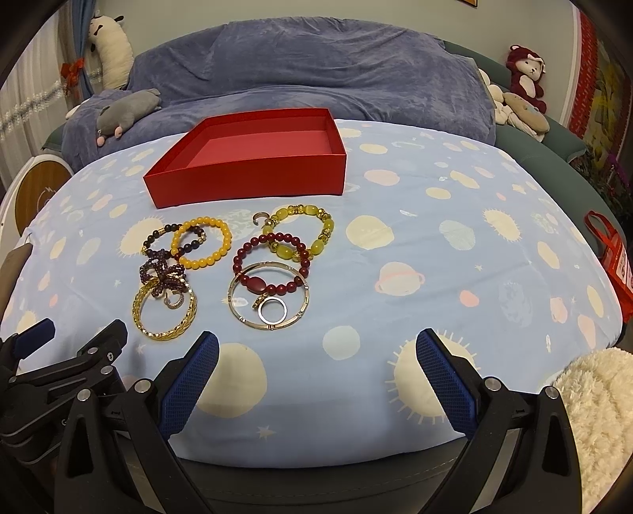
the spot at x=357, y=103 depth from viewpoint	33.0 in
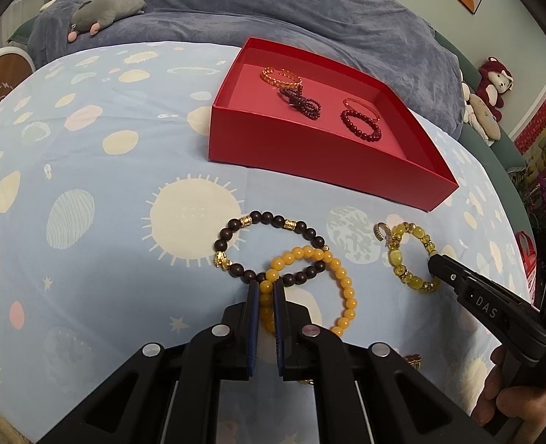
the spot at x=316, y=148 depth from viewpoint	6.1 in
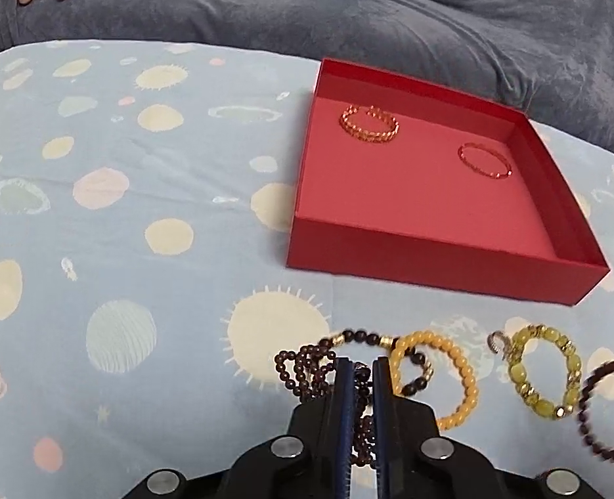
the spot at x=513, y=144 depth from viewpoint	16.4 in
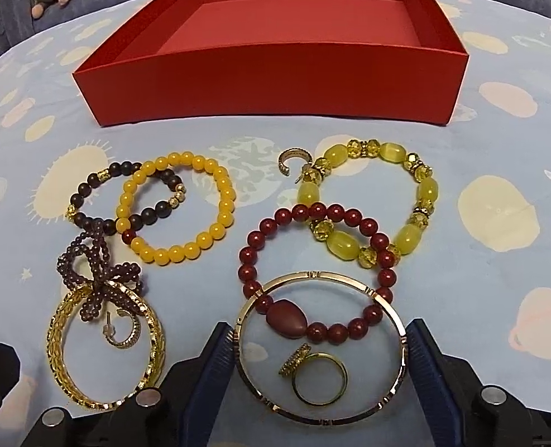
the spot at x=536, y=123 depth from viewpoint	7.2 in
